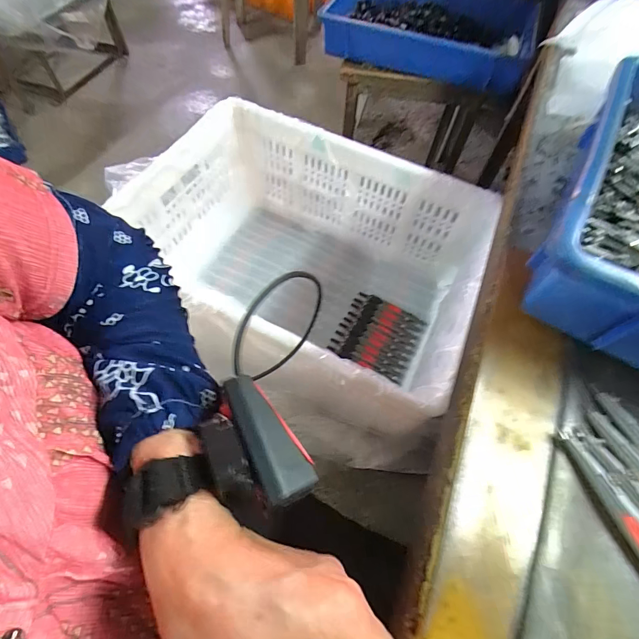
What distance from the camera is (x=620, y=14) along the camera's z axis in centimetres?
45.2

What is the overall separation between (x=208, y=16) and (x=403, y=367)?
5.456ft

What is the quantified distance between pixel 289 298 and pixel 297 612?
53.0cm

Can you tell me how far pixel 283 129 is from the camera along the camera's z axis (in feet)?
1.802

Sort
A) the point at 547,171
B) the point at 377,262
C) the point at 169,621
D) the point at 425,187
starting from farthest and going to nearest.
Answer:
the point at 377,262
the point at 425,187
the point at 547,171
the point at 169,621

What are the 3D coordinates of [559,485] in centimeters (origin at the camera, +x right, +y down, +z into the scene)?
(14.1, 9.8, 21.4)

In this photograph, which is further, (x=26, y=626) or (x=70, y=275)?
(x=70, y=275)

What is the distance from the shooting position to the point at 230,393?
0.191 meters

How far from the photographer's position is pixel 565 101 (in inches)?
14.77

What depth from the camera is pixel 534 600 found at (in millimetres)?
187

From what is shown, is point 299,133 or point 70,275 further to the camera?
point 299,133

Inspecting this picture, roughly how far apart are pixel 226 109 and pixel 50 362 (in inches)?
20.37

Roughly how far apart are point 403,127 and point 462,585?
1541mm

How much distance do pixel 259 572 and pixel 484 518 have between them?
0.424 ft

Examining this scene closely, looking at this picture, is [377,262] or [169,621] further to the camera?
[377,262]

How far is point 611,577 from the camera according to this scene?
0.645ft

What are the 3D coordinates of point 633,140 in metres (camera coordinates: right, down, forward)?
(0.245, -0.141, 0.279)

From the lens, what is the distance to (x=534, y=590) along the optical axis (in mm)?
189

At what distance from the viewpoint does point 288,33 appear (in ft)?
4.309

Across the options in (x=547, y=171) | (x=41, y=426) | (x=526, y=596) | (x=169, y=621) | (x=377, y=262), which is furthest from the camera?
(x=377, y=262)

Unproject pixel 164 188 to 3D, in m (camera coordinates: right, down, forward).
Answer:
(-0.223, -0.189, 0.505)

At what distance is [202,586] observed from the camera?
13.8 centimetres

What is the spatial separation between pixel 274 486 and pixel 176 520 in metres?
0.043
